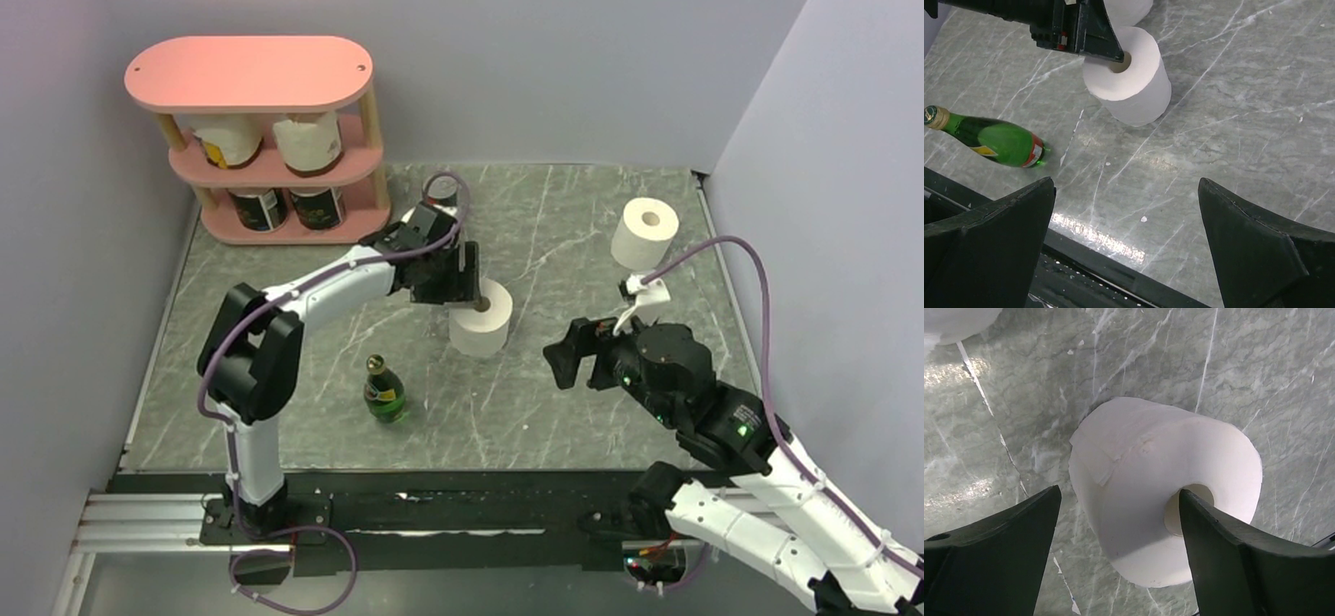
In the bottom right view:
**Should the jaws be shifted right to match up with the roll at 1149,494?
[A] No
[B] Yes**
B

